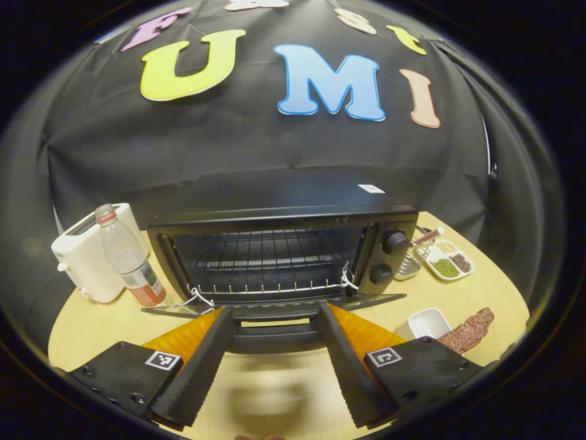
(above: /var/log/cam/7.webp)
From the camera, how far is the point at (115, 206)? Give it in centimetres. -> 33.0
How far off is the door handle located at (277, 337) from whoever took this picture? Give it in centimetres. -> 12.1
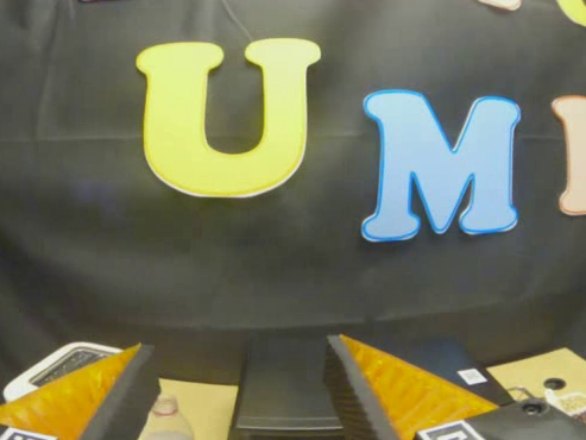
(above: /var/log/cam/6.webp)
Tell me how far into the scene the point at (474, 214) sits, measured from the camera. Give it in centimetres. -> 71.1
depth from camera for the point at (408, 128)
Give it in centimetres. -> 67.9
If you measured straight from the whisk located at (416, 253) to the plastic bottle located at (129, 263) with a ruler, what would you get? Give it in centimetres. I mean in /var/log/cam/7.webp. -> 48.4
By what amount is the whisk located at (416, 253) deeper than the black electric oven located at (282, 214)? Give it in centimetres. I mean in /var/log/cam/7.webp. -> 11.1
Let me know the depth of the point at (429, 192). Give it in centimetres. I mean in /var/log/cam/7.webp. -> 65.3
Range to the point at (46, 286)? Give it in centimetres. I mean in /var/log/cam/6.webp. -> 66.0
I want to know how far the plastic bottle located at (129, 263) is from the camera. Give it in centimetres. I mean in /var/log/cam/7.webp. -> 19.9
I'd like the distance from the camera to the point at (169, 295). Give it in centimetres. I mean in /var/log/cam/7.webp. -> 27.5
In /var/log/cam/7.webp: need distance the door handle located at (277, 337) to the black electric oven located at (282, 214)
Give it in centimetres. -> 13.6
